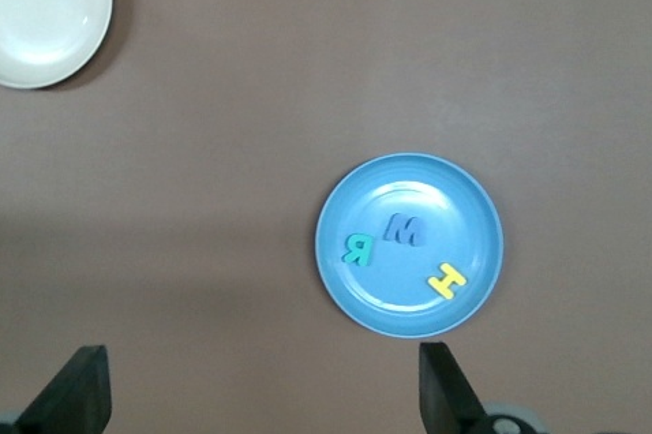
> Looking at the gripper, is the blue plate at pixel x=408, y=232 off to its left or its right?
Right
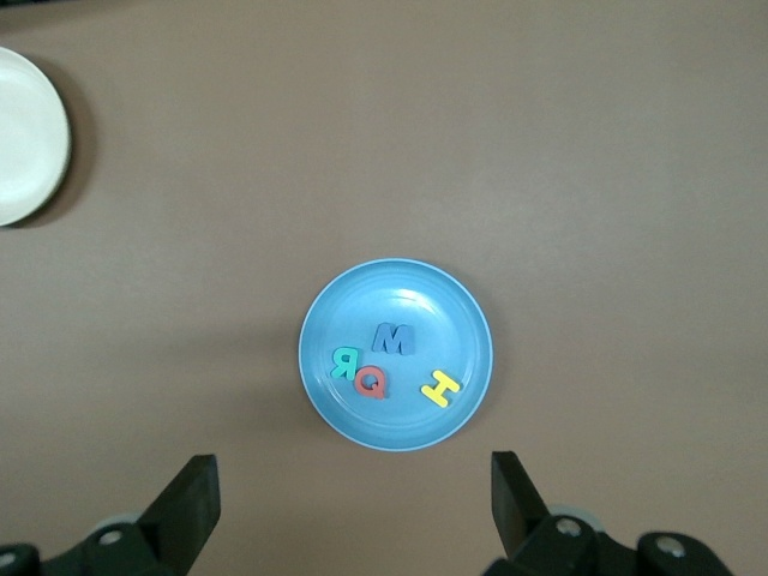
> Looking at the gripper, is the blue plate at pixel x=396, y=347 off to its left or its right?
Right
